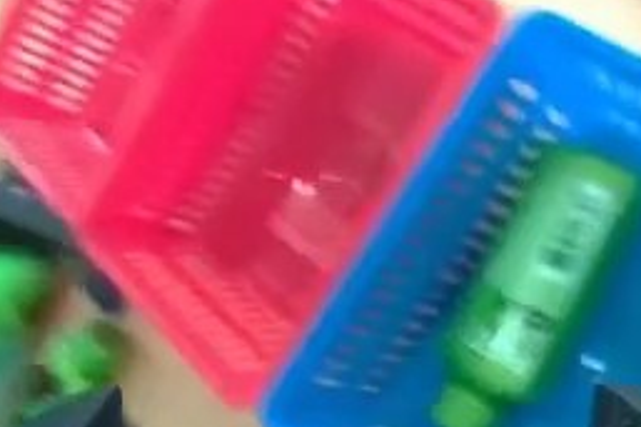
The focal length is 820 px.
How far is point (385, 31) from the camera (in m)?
0.318
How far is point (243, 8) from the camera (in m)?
0.310
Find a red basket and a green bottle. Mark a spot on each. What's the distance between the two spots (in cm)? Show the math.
Red basket: pixel (233, 58), depth ≈ 32.1 cm
Green bottle: pixel (527, 303), depth ≈ 24.9 cm
Gap across the image ≈ 13.5 cm
Depth gap = 32.1 - 24.9 = 7.2 cm
Distance = √(gap across the image² + depth gap²) = √(13.5² + 7.2²) = 15.3 cm
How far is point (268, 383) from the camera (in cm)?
26.2
